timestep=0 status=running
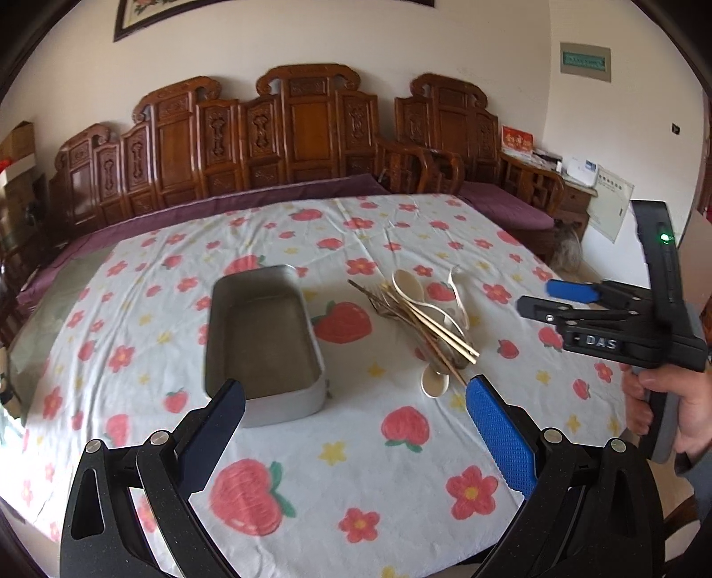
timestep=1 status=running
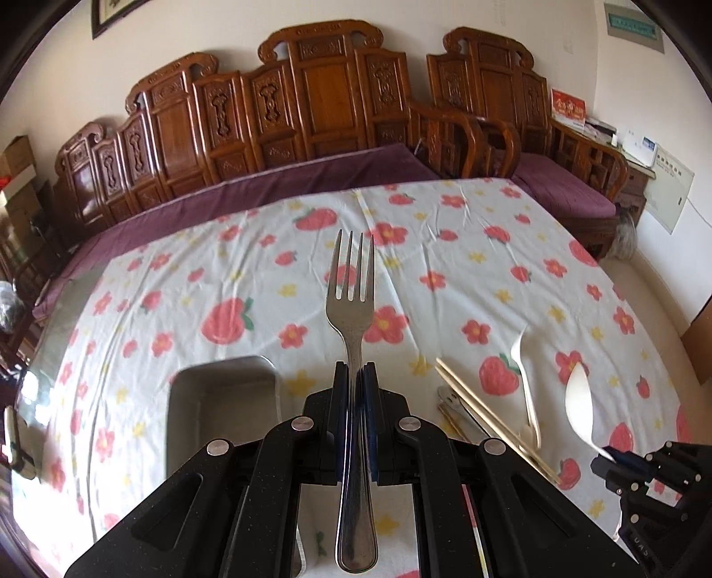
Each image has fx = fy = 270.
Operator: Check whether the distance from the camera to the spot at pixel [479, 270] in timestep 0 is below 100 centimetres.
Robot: yes
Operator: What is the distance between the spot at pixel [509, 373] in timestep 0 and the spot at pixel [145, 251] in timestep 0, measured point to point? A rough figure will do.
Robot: approximately 79 centimetres
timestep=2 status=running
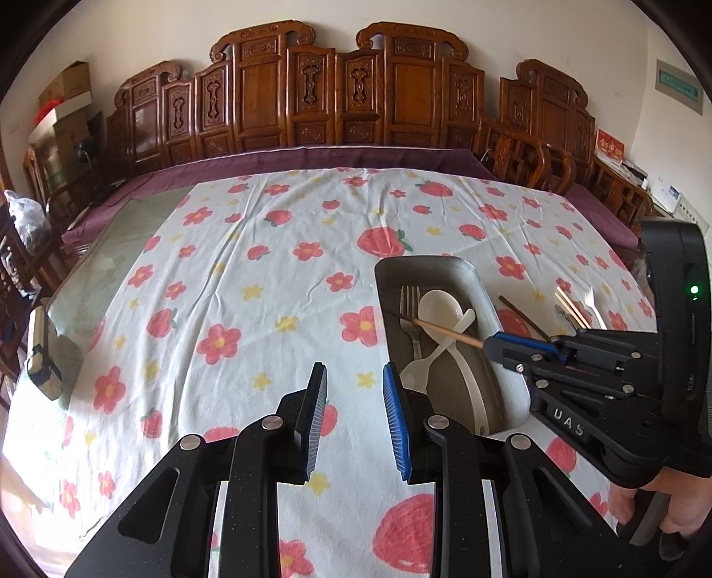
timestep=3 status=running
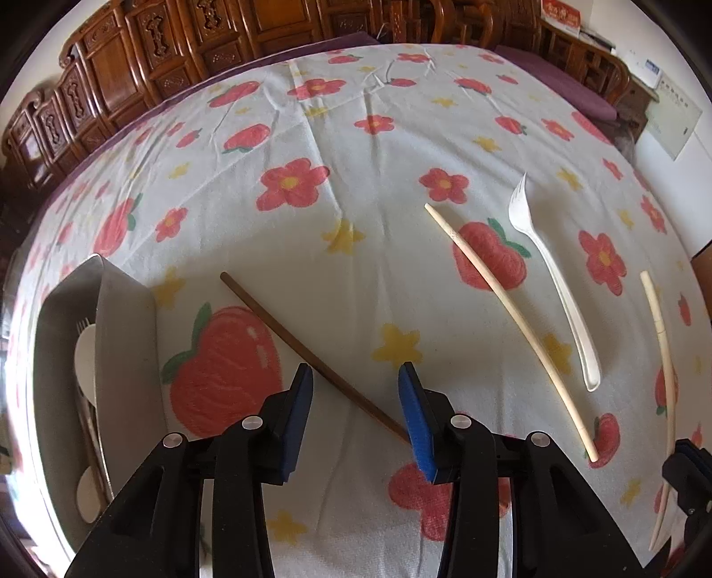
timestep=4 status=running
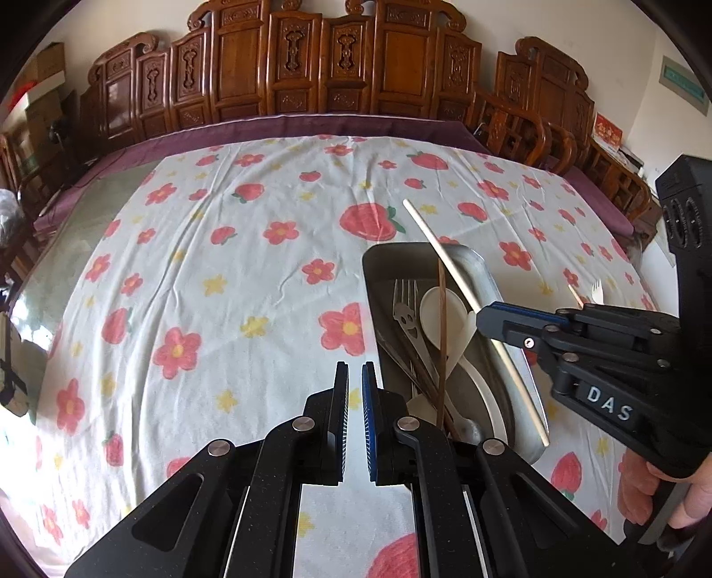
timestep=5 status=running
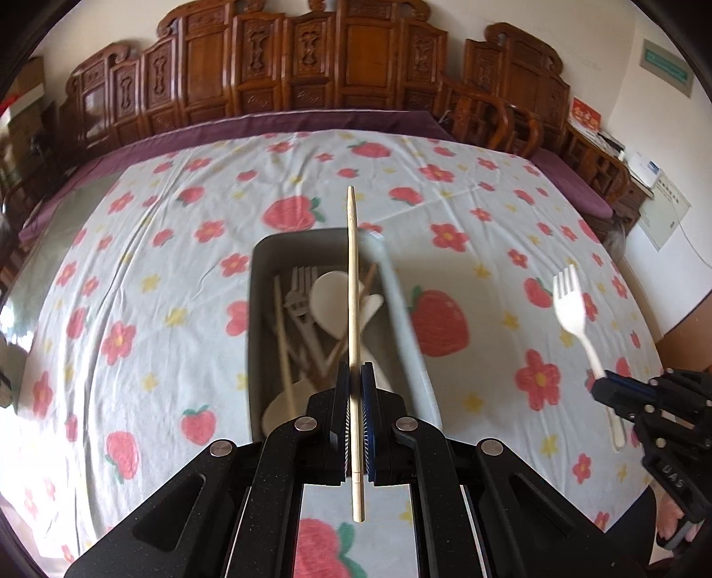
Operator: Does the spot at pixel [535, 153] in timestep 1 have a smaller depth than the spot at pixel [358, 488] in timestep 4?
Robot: no
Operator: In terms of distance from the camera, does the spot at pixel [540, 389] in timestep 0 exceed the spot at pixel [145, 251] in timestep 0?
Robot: no
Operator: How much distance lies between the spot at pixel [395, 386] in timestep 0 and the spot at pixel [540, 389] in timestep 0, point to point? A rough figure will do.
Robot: approximately 19 centimetres
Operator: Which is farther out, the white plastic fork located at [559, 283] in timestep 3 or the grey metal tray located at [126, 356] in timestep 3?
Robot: the white plastic fork
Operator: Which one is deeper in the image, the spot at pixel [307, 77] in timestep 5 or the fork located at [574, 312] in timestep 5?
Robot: the spot at pixel [307, 77] in timestep 5
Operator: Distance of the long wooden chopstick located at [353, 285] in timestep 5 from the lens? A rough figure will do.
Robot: approximately 15 centimetres
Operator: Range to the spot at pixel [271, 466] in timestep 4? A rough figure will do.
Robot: approximately 6 centimetres
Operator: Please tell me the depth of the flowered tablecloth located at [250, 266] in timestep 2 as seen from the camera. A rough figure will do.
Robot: approximately 37 centimetres
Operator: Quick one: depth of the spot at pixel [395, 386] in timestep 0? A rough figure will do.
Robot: approximately 29 centimetres
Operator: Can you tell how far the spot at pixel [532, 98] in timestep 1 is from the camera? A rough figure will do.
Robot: approximately 87 centimetres
